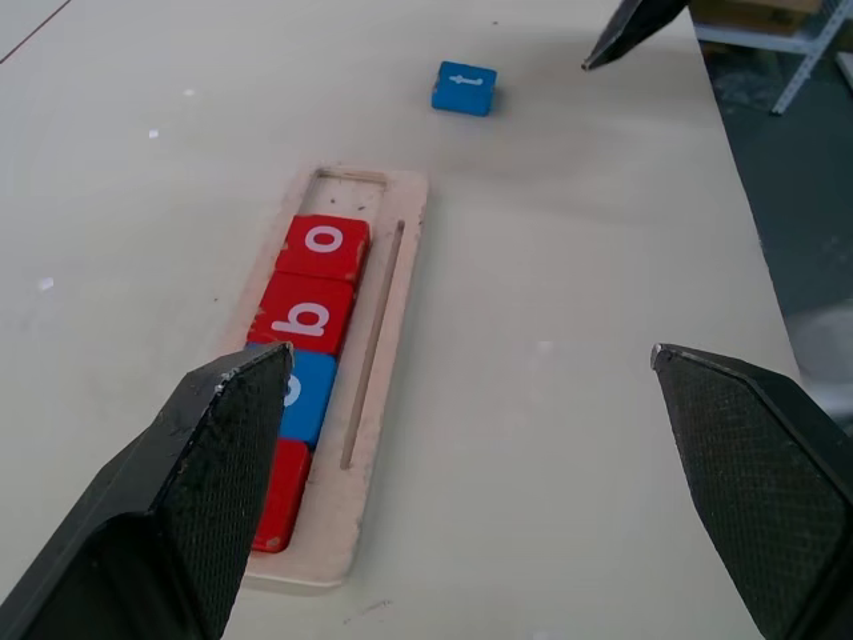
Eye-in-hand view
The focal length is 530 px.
Does the blue tile span less than 0.04 meters in width?
Yes
Hey, in this wrist-cam shot, is the wooden tray seen at (389, 199) down or up from the blue tile?
Down
